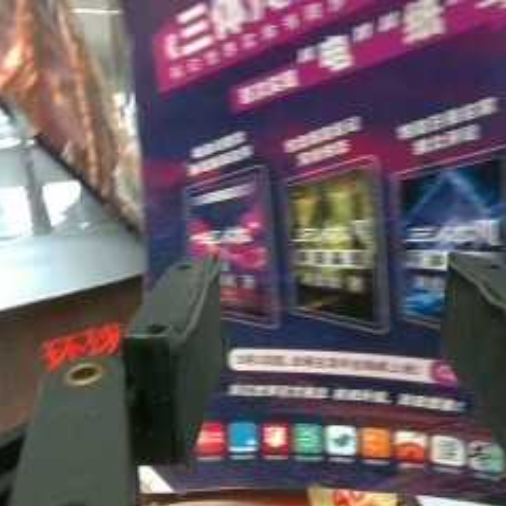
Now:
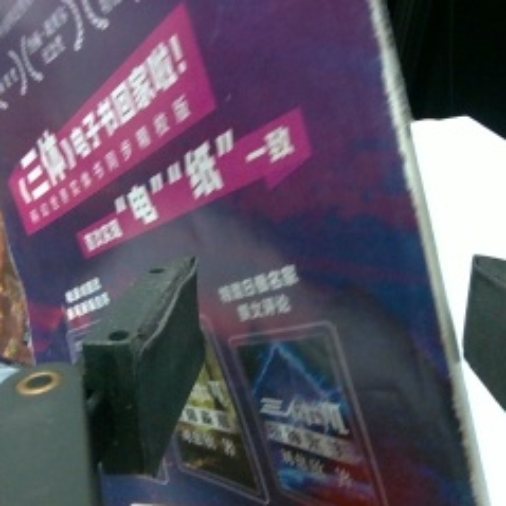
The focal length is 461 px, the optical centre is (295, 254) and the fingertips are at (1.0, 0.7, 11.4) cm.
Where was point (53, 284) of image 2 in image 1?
[180, 141]
